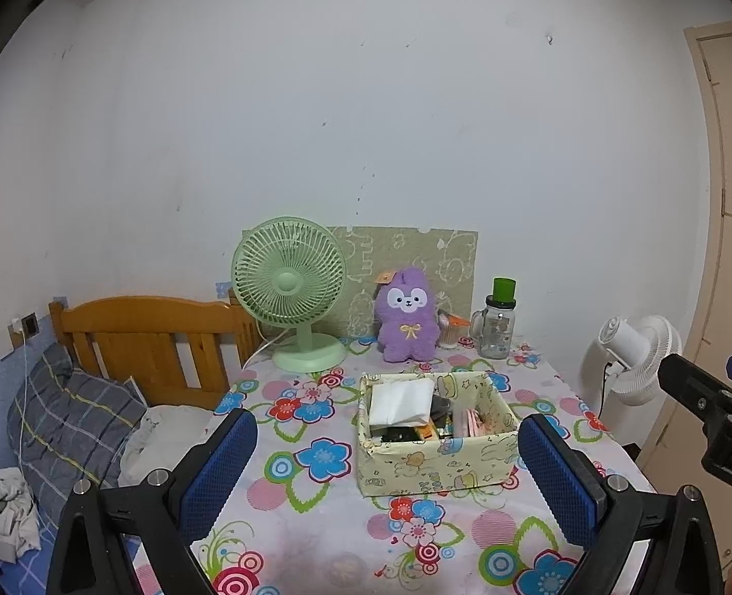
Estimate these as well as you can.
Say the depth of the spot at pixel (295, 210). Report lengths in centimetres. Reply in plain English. From the viewpoint of this photo, the spot at pixel (295, 210) is 74.1 centimetres away.
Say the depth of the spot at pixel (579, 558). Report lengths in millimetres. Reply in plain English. Along the camera's viewing axis, the spot at pixel (579, 558) is 199 millimetres out.
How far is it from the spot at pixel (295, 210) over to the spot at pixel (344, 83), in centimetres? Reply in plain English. The 3D distance between the spot at pixel (295, 210) and the spot at pixel (344, 83) comes to 34.7 centimetres.
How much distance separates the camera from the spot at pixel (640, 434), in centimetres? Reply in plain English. The spot at pixel (640, 434) is at a depth of 98.1 centimetres.
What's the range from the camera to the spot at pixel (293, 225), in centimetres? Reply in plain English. The range from the camera to the spot at pixel (293, 225) is 53.4 centimetres.
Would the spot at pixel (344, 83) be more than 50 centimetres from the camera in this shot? Yep.
